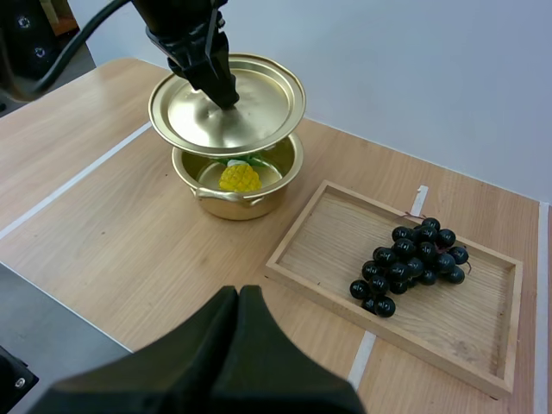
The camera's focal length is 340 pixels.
[request] I'd like the distance from the camera to point [366, 206]. Use cm.
[reply] About 44.7 cm
[request] So which is further, point [453, 393] or point [349, 208]?
[reply] Point [349, 208]
[request] What's the distance from my viewpoint to point [141, 165] (cm)?
[reply] About 50.1 cm
[request] I need to know which of point [74, 114] and point [74, 266] is farther from the camera.
[reply] Point [74, 114]
[request] i need the depth for point [42, 135]
Use cm.
[reply] About 53.3 cm
[request] Please give distance of point [42, 135] from point [141, 165]. Use cm.
[reply] About 18.4 cm
